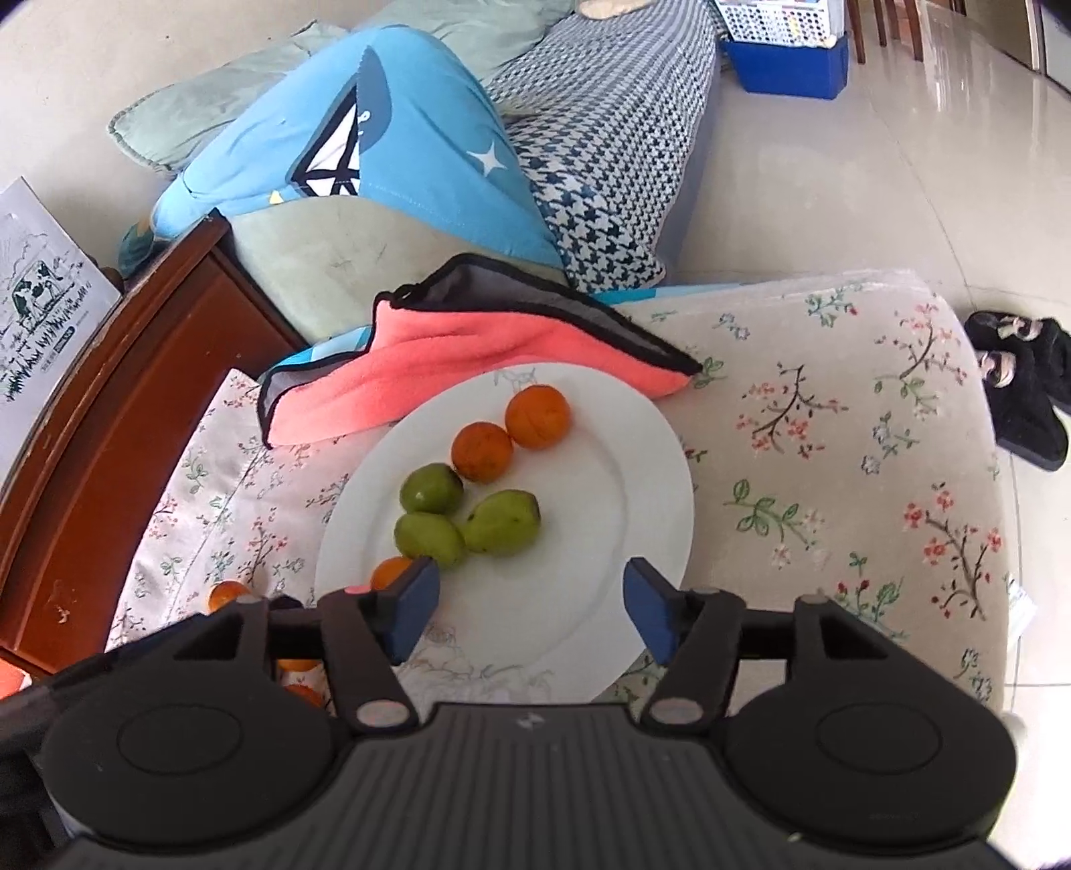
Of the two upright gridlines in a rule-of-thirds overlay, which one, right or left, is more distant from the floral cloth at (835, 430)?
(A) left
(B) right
(A) left

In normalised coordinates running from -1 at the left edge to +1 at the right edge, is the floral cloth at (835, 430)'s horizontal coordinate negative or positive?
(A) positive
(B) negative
(A) positive

